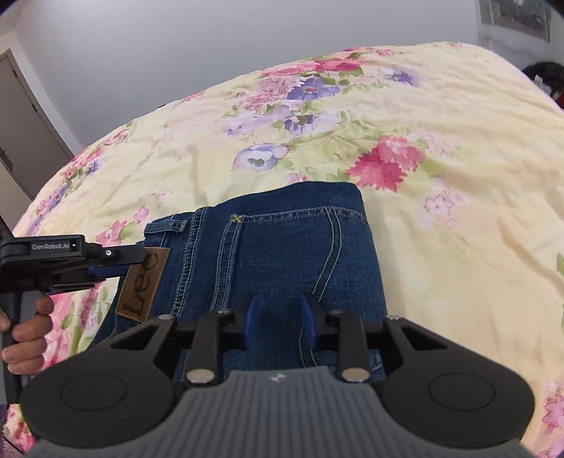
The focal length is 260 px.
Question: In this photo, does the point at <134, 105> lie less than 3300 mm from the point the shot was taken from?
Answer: Yes.

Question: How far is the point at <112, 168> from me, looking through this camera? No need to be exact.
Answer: About 557 mm.

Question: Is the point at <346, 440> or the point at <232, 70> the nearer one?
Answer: The point at <346, 440>.

